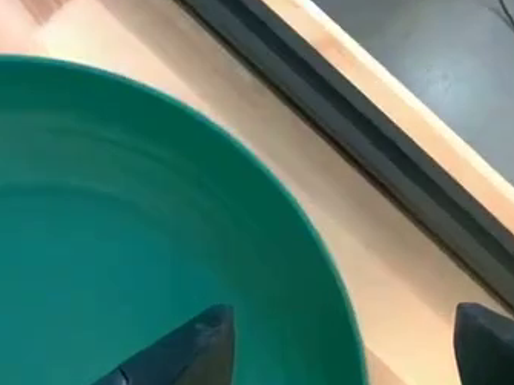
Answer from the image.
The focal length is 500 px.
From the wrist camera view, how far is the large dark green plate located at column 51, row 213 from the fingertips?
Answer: Roughly 5.8 inches.
